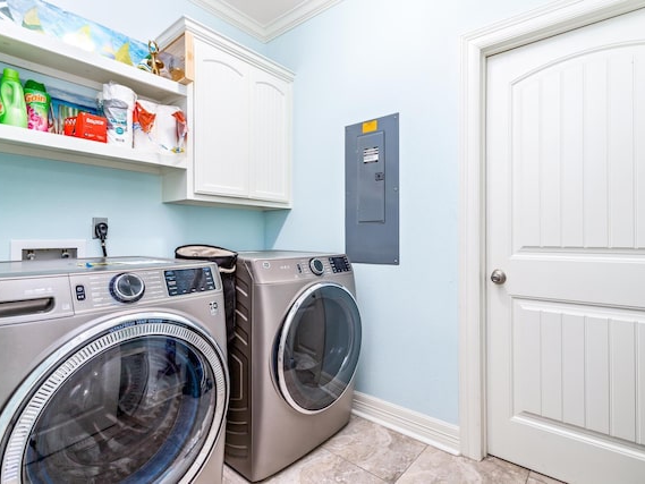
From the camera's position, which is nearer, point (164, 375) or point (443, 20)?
point (164, 375)

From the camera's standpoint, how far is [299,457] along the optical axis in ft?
5.04

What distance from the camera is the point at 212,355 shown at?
117 centimetres

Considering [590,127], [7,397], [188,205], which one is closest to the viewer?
[7,397]

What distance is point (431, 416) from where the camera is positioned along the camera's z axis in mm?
1692

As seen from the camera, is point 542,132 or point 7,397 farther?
point 542,132

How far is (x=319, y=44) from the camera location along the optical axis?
7.13 feet

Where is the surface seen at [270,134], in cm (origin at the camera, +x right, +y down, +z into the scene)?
(-33, -68, 215)

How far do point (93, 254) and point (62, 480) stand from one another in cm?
104

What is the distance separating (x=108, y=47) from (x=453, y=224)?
6.18 ft

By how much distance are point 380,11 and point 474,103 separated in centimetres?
81

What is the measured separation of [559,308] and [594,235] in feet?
1.11

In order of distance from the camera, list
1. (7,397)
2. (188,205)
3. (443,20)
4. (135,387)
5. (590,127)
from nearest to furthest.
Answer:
(7,397), (135,387), (590,127), (443,20), (188,205)

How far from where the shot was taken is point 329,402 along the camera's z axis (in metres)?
1.63

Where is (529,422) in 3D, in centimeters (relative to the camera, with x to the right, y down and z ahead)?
(93, 81, 151)

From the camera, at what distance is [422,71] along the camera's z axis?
5.65 ft

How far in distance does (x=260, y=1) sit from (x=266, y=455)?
2.53 meters

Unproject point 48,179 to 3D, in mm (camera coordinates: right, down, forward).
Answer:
(-1225, -279, 1555)

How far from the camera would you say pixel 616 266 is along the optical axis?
1314 mm

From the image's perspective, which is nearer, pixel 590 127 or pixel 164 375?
pixel 164 375

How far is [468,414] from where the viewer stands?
61.5 inches

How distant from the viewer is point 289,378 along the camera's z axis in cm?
144

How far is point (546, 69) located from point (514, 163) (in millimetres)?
409
